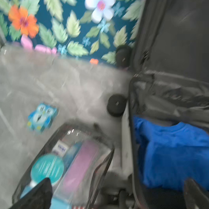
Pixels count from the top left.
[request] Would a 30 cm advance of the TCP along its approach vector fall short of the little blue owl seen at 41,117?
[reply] no
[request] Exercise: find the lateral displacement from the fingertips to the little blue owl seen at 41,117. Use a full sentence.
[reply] The lateral offset of the little blue owl seen at 41,117 from the gripper fingertips is 8.0 in to the left.
